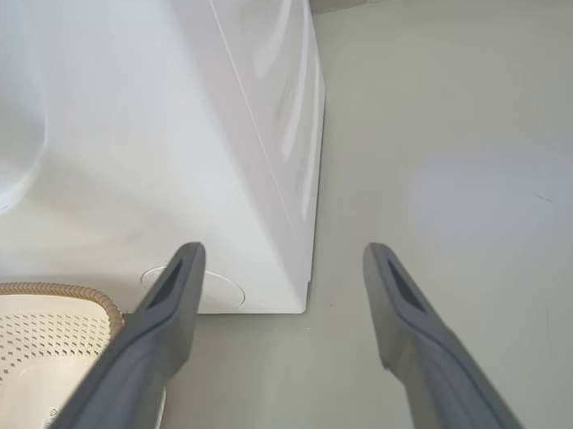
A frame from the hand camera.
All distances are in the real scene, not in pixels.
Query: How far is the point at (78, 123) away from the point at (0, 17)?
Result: 0.068 meters
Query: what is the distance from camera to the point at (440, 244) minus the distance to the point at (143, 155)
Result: 0.212 meters
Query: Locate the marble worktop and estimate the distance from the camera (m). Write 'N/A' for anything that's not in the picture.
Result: N/A
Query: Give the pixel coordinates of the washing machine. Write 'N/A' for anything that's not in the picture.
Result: (116, 101)
